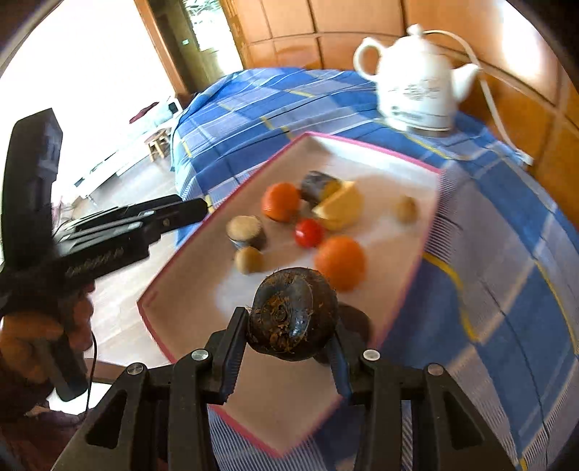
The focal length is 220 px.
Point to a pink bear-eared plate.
I don't see a pink bear-eared plate.
Depth-wise, which is further back, the spot at pixel <428, 322> or the pink-rimmed white tray at pixel <188, 249>? Reply in plain English.
It's the pink-rimmed white tray at pixel <188, 249>.
Now find how far the spot at pixel <271, 332> is from the spot at pixel <246, 388>. Reply in plain English.
~8.9cm
At which pixel can you see a white ceramic electric kettle, and how far away, in centimeters?
<419, 86>, 21.3cm
Need depth of the spot at pixel <305, 78> from the camera. Reply in plain English.
That's 54.7cm.
